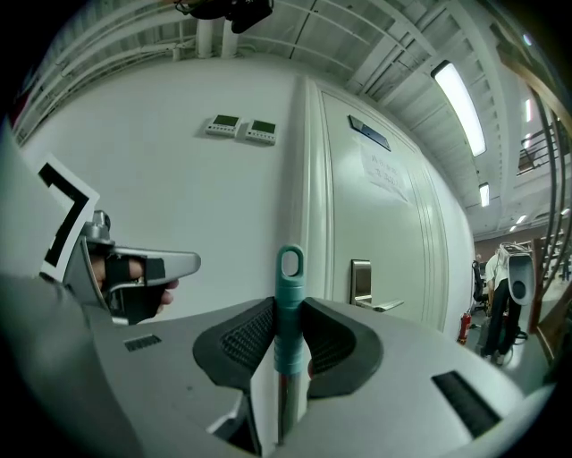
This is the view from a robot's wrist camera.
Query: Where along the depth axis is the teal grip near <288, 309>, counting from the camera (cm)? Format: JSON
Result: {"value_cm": 9.5}
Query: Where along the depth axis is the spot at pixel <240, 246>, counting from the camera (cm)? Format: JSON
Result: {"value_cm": 26.7}
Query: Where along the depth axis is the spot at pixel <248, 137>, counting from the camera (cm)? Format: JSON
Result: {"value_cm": 32.1}
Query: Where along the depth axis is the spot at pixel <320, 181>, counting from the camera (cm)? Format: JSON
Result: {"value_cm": 36.0}
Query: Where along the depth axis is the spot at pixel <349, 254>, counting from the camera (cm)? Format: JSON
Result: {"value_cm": 35.3}
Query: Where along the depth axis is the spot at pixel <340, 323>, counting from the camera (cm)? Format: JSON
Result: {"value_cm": 6.1}
